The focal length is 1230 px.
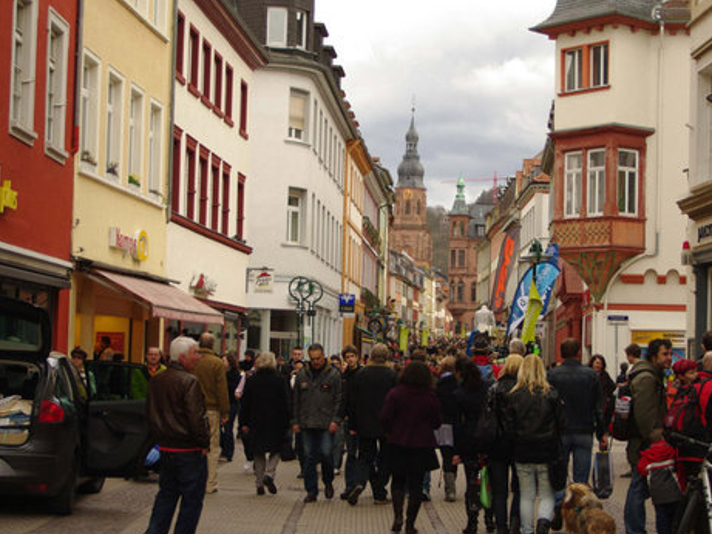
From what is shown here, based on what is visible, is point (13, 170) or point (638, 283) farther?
point (638, 283)

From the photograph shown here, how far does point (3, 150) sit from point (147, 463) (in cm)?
586

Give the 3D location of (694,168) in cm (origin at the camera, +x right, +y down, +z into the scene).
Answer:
(637, -185, 2296)

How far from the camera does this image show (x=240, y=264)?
124 feet

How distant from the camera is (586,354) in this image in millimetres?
43815

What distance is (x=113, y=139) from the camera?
25.1m

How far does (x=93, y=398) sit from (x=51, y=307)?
7.83m

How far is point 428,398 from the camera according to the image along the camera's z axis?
12090 millimetres

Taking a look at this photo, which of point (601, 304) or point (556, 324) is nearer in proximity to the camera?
point (601, 304)

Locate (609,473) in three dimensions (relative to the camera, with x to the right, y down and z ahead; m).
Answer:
(2.94, 2.40, 14.12)

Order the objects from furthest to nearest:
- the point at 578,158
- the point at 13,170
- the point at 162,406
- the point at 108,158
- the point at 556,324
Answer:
the point at 556,324, the point at 578,158, the point at 108,158, the point at 13,170, the point at 162,406

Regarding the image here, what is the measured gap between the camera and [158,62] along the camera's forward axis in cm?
2783

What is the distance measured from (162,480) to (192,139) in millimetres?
22575

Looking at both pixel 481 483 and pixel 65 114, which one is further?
pixel 65 114

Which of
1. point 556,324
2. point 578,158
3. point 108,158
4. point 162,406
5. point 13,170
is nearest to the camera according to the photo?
point 162,406

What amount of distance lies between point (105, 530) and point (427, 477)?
5.13 metres

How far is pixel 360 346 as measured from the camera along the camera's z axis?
72119 millimetres

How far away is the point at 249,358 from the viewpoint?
19511mm

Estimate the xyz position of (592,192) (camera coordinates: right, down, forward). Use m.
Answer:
(6.98, -2.21, 36.10)

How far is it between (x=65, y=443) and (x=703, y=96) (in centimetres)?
1520

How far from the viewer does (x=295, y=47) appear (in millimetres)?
44213

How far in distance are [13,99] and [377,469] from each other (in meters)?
8.94

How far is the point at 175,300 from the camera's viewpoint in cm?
2559
